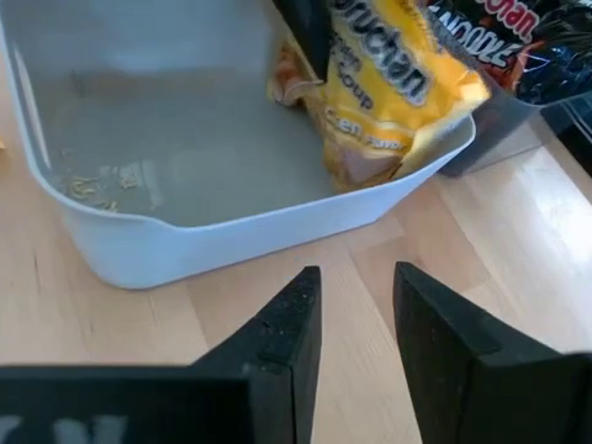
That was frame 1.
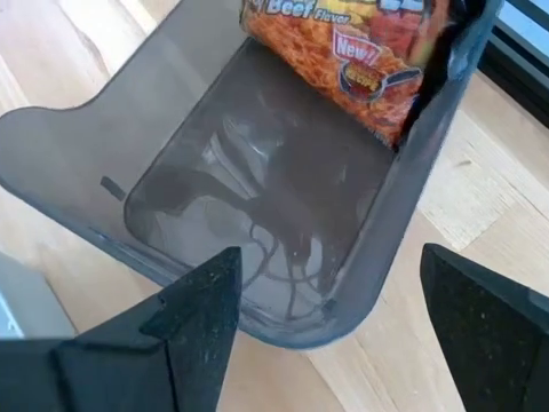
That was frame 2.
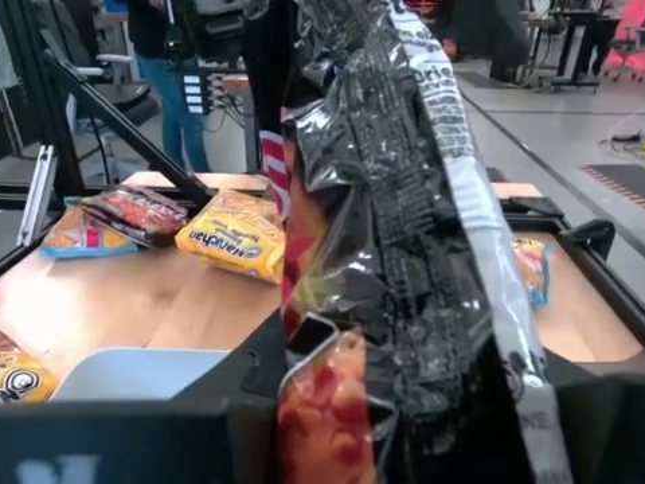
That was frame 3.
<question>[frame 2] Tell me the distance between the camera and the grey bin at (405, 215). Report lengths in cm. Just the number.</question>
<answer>19.2</answer>
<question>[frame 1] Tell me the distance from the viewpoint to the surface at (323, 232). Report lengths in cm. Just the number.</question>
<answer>22.4</answer>
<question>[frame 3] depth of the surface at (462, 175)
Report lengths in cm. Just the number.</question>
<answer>6.9</answer>
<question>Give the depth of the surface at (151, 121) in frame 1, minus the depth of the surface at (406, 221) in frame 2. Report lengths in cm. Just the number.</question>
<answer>4.4</answer>
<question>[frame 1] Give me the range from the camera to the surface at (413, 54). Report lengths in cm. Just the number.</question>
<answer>17.4</answer>
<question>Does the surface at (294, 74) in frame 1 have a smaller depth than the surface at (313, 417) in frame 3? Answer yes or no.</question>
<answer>no</answer>
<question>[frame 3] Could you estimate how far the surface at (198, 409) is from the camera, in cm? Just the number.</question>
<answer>3.5</answer>
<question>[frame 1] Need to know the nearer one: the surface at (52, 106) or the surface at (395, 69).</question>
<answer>surface at (395, 69)</answer>
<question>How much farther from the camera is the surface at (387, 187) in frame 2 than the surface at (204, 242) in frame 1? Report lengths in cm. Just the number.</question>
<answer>3.8</answer>
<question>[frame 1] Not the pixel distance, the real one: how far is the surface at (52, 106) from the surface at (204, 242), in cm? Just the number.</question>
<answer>12.6</answer>
